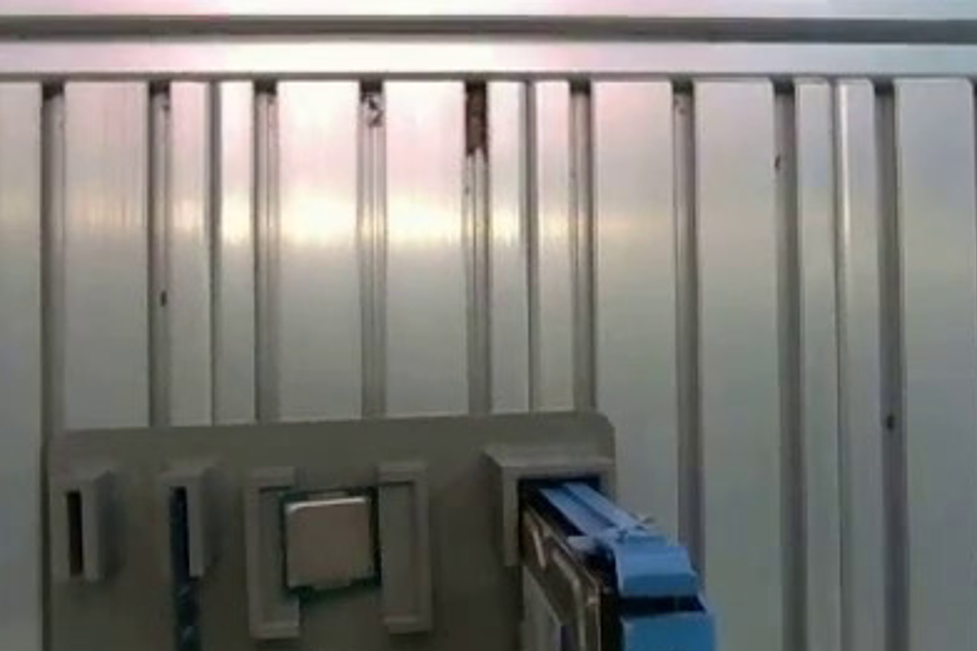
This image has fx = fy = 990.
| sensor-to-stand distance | 35.8 centimeters |
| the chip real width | 3.1 centimeters |
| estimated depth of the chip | 35.2 centimeters |
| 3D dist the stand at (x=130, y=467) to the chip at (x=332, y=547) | 7.9 centimeters |
